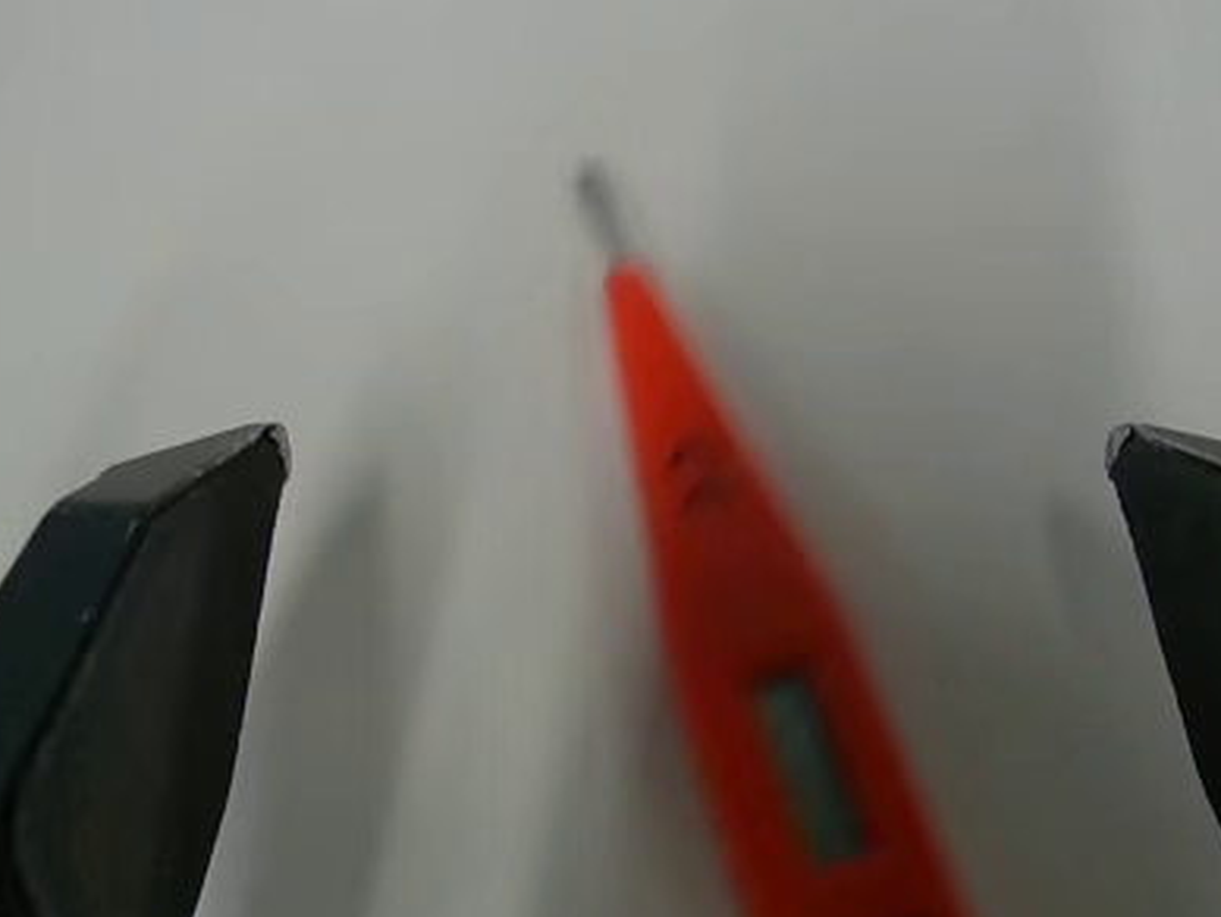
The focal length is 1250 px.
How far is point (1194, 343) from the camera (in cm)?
13.5
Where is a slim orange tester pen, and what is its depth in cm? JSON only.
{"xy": [776, 717], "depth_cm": 10.6}
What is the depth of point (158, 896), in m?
0.074
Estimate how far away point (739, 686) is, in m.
0.108
